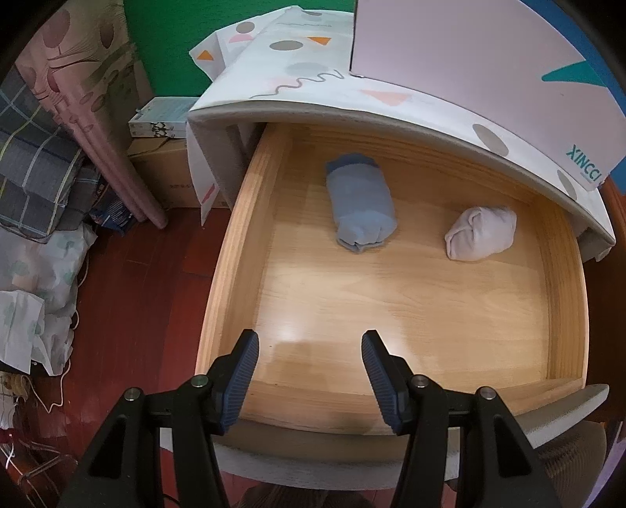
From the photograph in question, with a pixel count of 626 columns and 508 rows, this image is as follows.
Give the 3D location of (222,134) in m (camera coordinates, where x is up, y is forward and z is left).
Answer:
(0.098, 0.148, 0.064)

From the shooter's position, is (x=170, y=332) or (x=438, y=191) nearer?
(x=438, y=191)

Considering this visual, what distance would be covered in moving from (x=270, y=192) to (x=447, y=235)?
7.34 inches

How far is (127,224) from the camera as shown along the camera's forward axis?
584 millimetres

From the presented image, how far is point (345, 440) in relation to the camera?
0.111 metres

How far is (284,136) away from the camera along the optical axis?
0.733 feet

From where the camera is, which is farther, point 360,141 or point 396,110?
point 360,141

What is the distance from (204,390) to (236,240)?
109 millimetres

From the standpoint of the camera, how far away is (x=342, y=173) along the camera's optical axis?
224mm

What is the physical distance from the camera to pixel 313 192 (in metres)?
0.258

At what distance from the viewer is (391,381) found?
74 millimetres

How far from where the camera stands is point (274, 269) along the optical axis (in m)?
0.228

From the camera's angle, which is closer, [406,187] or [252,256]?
[252,256]

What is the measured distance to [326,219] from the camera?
0.247 m

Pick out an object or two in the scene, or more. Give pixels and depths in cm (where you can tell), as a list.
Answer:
- white box (470, 59)
- drawer (243, 219): 16.5 cm
- pale pink roll (480, 233): 18.9 cm
- blue roll (360, 207): 20.8 cm
- desk (313, 78): 12.5 cm

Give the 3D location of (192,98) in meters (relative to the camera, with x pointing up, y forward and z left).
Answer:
(0.417, 0.428, 0.287)

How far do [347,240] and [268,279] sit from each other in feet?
0.271

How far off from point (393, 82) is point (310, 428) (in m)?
0.235
